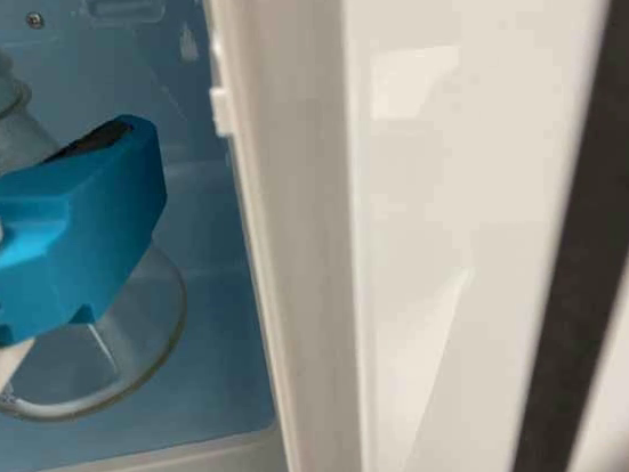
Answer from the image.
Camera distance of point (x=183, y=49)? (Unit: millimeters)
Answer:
I'd say 246mm.
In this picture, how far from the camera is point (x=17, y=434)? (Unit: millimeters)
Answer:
The camera is 217mm from point (x=17, y=434).
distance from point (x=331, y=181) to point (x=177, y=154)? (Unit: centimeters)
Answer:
Roughly 22.3cm in a straight line.
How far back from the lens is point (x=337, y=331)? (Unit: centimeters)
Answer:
Around 8.3cm.
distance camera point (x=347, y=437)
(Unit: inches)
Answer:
Somewhere near 3.8in.
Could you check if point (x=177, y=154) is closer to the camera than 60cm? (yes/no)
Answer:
yes
